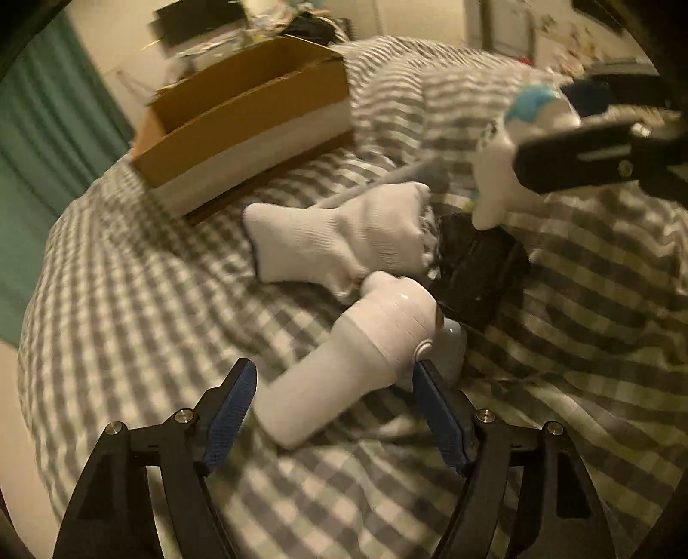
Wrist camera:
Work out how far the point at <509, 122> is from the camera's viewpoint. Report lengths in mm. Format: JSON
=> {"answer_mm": 63}
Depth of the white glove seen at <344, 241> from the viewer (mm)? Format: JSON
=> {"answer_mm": 150}
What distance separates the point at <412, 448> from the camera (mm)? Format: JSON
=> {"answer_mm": 112}
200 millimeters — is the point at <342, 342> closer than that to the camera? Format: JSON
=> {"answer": true}
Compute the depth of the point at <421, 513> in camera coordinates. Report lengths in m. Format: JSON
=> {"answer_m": 0.085}
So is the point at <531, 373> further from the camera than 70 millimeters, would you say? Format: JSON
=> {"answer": true}
